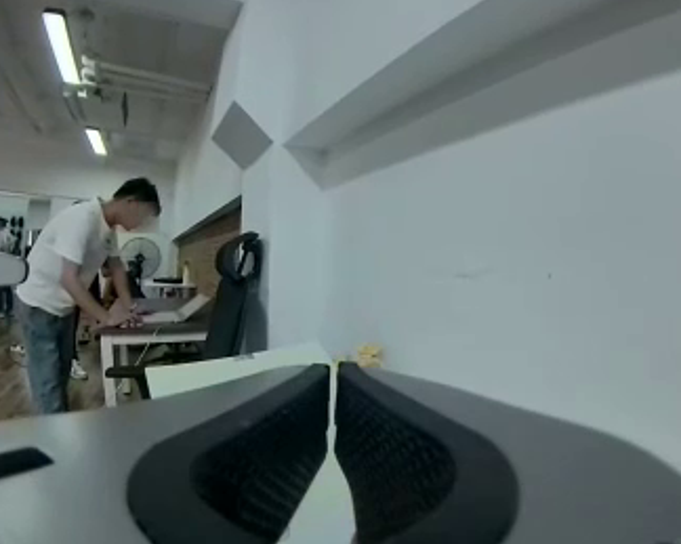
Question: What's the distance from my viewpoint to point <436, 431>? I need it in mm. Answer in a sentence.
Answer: The range from the camera to point <436, 431> is 73 mm.

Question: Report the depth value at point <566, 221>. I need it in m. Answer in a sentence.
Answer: Seen from the camera, point <566, 221> lies at a depth of 0.449 m.

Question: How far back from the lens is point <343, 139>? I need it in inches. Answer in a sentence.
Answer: The depth of point <343, 139> is 38.3 in.

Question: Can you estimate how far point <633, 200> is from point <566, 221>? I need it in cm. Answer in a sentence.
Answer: The actual distance between point <566, 221> and point <633, 200> is close to 11.1 cm.

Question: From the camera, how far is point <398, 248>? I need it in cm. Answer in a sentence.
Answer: From the viewpoint of this photo, point <398, 248> is 78.9 cm away.

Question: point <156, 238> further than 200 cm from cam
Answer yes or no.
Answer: Yes

